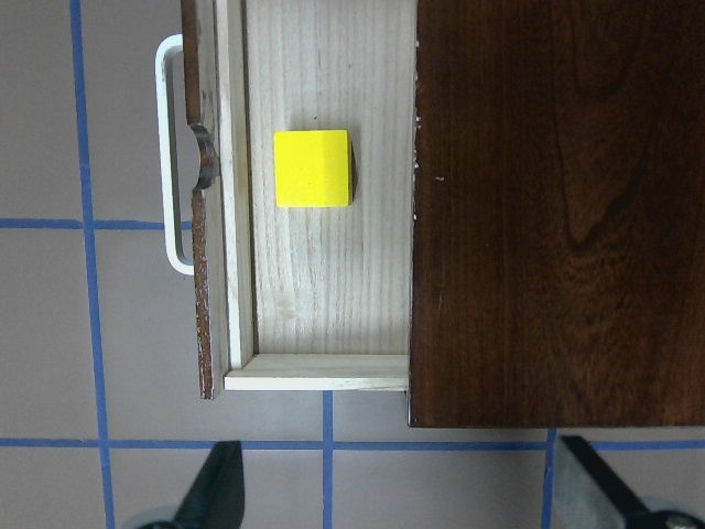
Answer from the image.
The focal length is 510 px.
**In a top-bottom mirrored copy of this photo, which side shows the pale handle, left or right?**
Left

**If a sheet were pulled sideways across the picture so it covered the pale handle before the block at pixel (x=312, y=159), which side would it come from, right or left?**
Left

